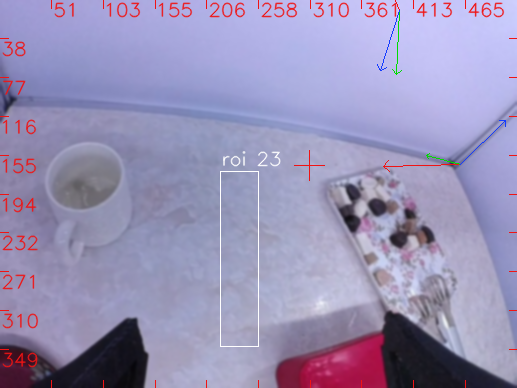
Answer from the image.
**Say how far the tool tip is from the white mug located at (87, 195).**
32.1 cm

